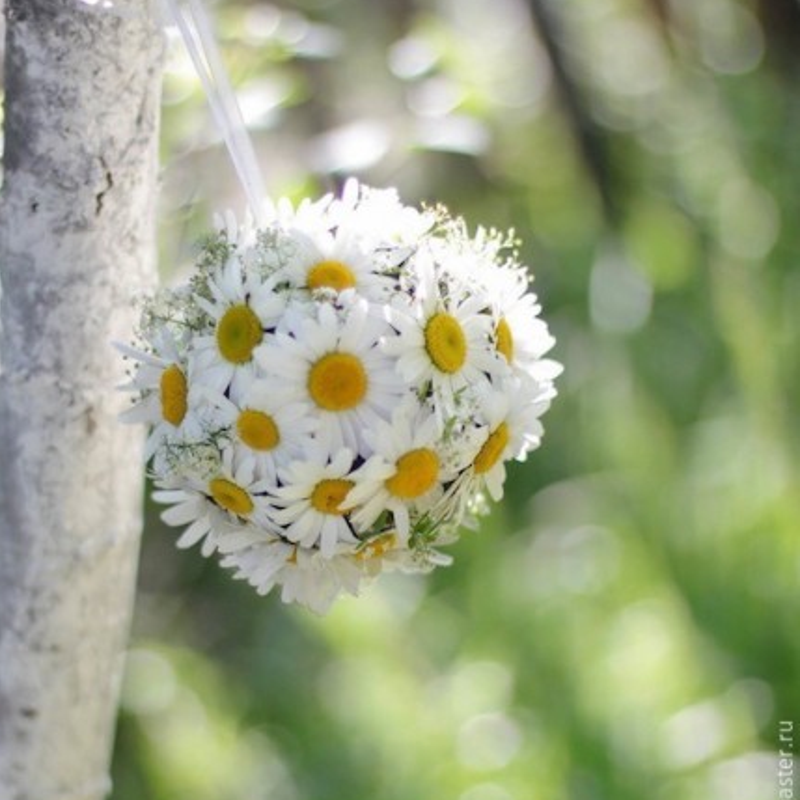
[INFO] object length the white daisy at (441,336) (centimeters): 5.4
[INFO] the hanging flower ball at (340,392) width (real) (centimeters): 15.1
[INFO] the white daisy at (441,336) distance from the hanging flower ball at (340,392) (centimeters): 4.1
